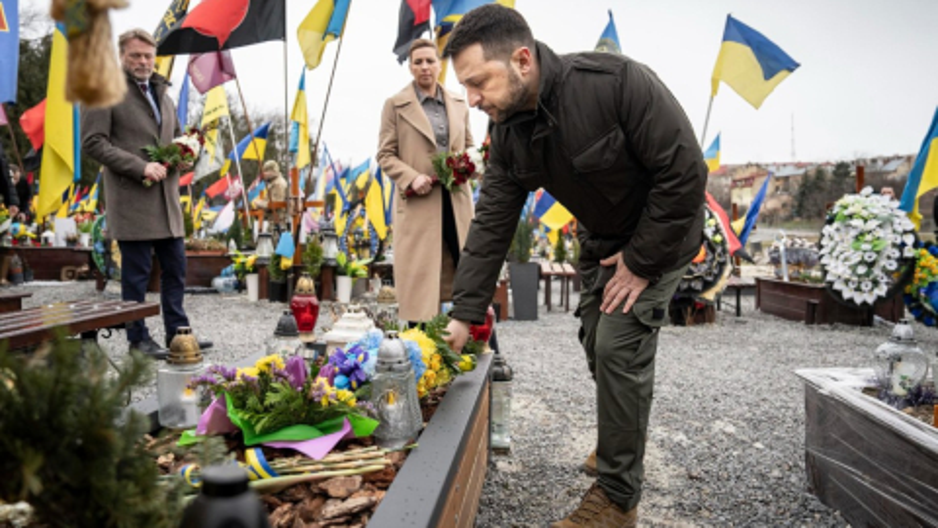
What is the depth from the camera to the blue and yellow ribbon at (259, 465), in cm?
142.1
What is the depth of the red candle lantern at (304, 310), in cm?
246.1
